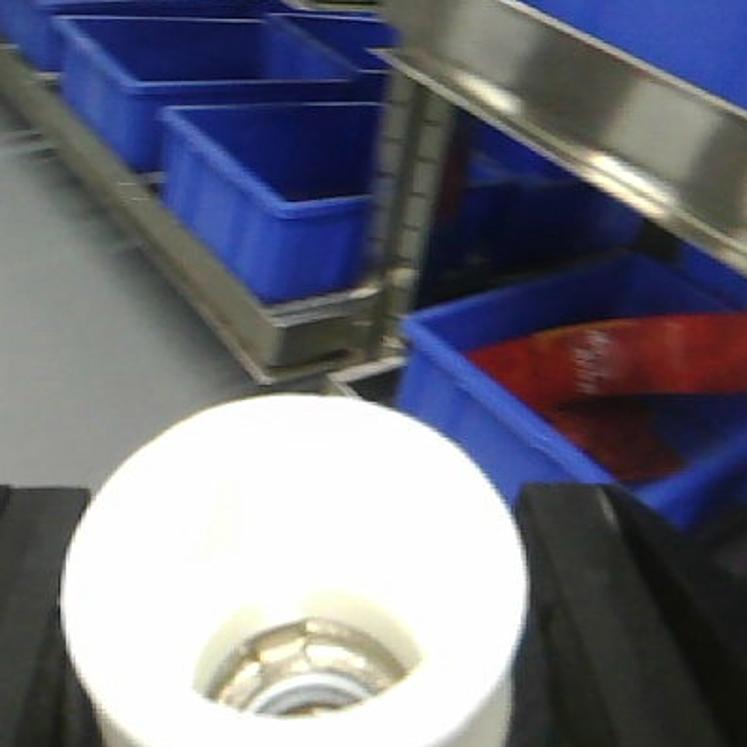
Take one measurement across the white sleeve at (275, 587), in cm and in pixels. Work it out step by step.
Physical size ≈ 4.6 cm
Endpoints: (61, 587), (527, 587)
Size in the image = 527 - 61 = 466 px
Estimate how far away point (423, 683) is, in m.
0.083
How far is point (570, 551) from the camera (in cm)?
10.8
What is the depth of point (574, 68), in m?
0.806
